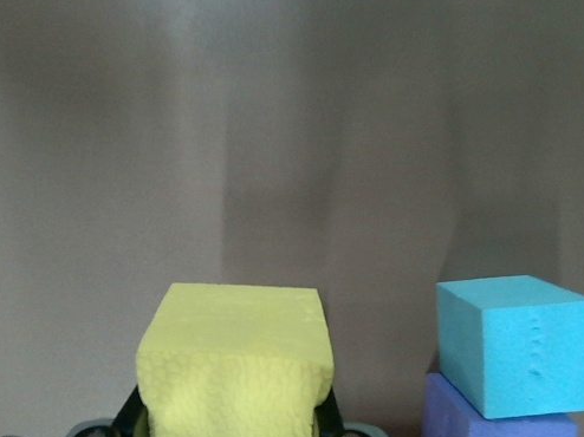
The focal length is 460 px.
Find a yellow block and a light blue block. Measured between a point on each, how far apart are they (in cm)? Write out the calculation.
Yellow block: pixel (234, 359), depth ≈ 13.1 cm
Light blue block: pixel (518, 336), depth ≈ 22.7 cm
Gap across the image ≈ 13.6 cm
Depth gap = 22.7 − 13.1 = 9.6 cm
Distance = √(gap across the image² + depth gap²) = √(13.6² + 9.6²) = 16.6 cm
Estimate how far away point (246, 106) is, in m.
0.263
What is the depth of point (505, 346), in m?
0.227
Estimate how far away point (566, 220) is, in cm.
28.0
